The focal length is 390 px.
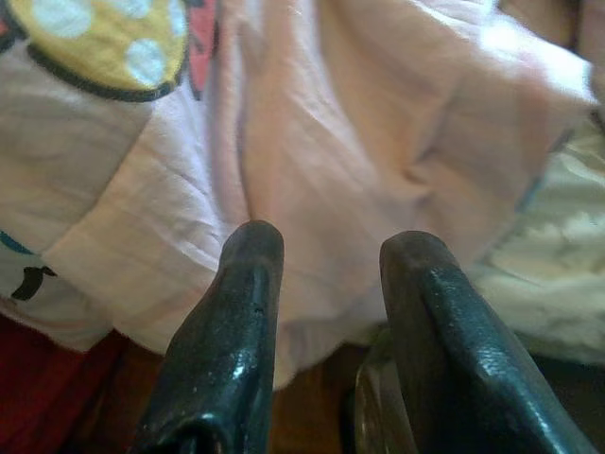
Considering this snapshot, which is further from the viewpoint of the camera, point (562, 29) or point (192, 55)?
point (562, 29)

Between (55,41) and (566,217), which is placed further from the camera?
(566,217)

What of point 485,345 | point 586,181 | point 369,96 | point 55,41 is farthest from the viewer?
point 586,181

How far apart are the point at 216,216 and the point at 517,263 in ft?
0.49

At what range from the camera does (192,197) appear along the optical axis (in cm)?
15.5

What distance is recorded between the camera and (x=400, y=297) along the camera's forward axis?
3.33 inches

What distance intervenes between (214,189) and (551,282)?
0.574ft

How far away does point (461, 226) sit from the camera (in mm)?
168

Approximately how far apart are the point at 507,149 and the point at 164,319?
0.16m

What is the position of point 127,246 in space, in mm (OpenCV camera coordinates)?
(-70, 7, 151)

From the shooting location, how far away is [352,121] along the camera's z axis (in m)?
0.16

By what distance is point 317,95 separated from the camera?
0.528 feet

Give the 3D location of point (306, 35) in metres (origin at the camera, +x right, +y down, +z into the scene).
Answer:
(0.001, -0.080, 0.159)

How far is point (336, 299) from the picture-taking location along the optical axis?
0.621 ft

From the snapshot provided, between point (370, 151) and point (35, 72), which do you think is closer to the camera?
point (35, 72)

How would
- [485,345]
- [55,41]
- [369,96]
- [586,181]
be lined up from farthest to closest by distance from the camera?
[586,181] → [369,96] → [55,41] → [485,345]

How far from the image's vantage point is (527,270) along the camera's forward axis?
19.5 cm

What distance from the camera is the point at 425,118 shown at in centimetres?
14.7

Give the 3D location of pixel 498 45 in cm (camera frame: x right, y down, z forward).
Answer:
(7.0, -6.5, 13.7)

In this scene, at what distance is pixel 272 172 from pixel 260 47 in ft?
0.17

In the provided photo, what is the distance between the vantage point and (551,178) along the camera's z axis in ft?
0.61

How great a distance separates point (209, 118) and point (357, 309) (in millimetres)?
117

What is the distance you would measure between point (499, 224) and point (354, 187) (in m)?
0.06
